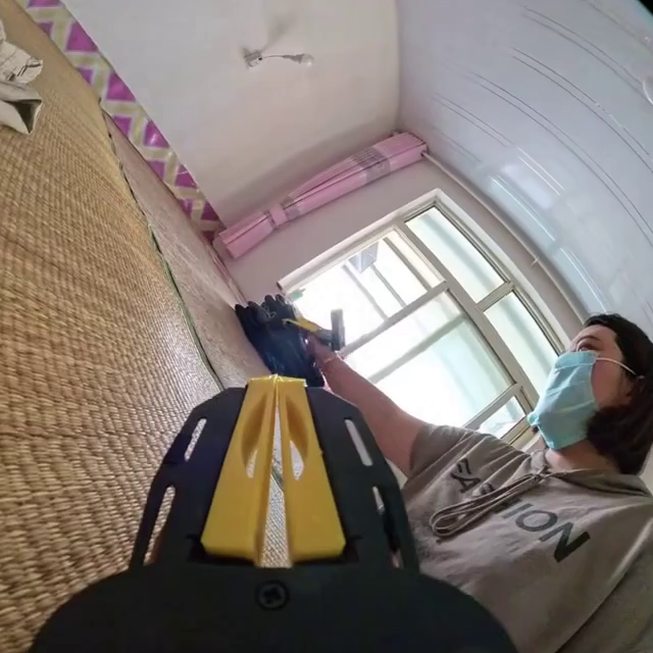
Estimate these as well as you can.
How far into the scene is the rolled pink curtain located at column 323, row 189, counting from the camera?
295 cm
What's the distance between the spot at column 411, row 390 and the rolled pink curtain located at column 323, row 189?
225 cm
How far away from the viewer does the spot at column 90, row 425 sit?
14 cm
